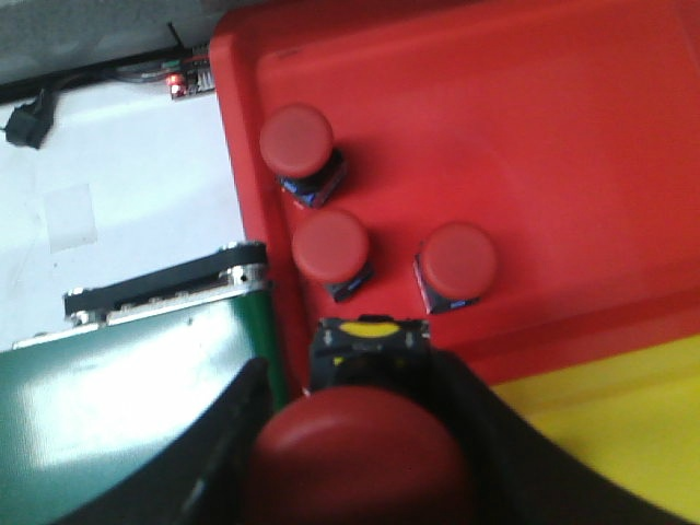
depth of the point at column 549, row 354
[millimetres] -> About 295 mm.
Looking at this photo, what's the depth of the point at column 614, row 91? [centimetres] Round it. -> About 36 cm.
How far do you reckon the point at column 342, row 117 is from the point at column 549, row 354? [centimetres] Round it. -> About 20 cm.
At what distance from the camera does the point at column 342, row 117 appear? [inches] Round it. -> About 14 in.
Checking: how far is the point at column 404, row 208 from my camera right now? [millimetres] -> About 346 mm.
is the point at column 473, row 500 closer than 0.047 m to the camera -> No.
